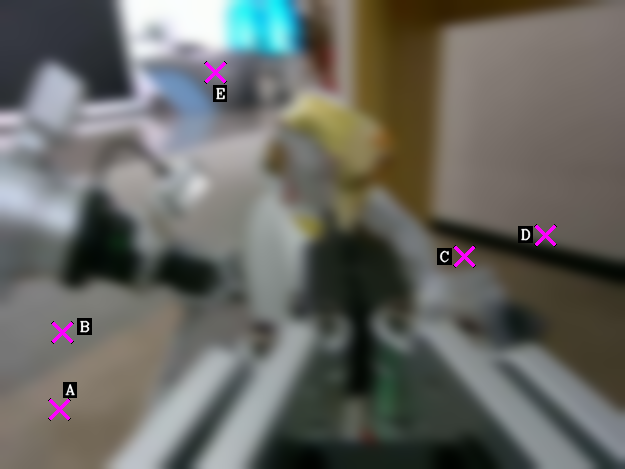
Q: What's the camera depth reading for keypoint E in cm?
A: 491.8
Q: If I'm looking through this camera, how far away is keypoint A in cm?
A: 72.2
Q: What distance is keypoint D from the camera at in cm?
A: 107.3
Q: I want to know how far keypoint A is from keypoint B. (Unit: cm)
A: 25.2
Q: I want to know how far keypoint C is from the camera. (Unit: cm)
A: 114.4
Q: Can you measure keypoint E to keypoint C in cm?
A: 473.5
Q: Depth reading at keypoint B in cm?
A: 90.9
